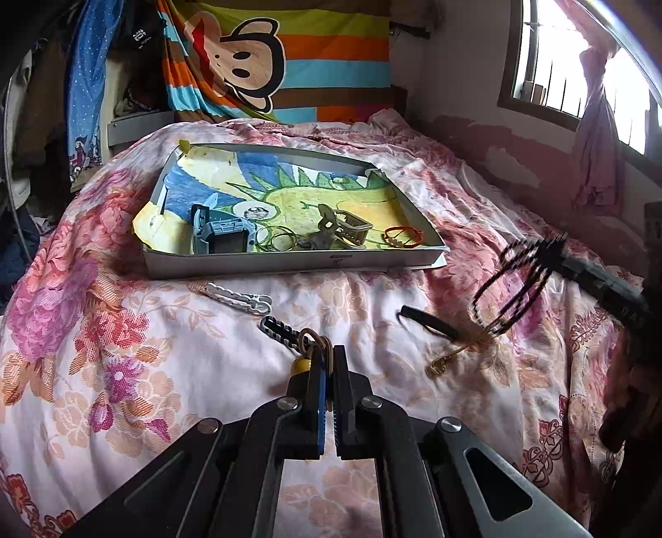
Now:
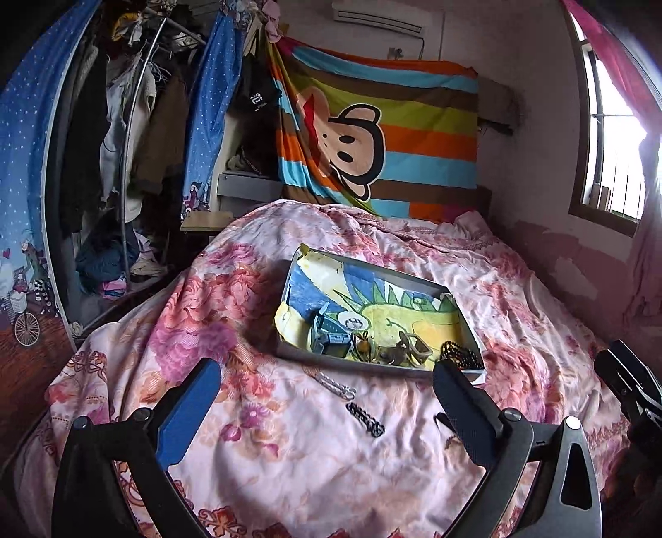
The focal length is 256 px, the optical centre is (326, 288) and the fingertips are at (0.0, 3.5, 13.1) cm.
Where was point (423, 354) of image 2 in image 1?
[360, 228]
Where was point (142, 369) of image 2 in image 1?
[0, 356]
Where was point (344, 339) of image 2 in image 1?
[236, 224]
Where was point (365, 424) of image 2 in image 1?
[296, 348]
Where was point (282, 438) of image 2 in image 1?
[169, 405]
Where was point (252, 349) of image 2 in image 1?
[120, 280]
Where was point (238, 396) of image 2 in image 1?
[98, 353]
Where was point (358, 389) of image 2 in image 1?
[275, 296]
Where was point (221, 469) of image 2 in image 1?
[102, 481]
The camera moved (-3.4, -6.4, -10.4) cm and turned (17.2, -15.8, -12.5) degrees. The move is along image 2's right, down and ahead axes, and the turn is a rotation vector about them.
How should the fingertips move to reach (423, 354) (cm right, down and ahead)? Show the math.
Same point in image 1: (360, 228)
Lens distortion: too large to triangulate
Depth ≈ 33.9 cm
Right of the camera ≈ 13.9 cm
Down from the camera ≈ 9.5 cm
From the fingertips = (right, down, depth) − fingertips = (13.9, 9.5, 33.9) − (0.0, 3.5, 13.1) = (13.9, 6.0, 20.8) cm
Between the fingers? no
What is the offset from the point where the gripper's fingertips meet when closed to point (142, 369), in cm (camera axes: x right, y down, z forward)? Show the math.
Same point in image 1: (0, 356)
Lens distortion: too large to triangulate
Depth ≈ 21.3 cm
Right of the camera ≈ -20.0 cm
Down from the camera ≈ 8.7 cm
From the fingertips = (right, down, depth) − fingertips = (-20.0, 8.7, 21.3) − (0.0, 3.5, 13.1) = (-20.0, 5.2, 8.2) cm
Between the fingers? no
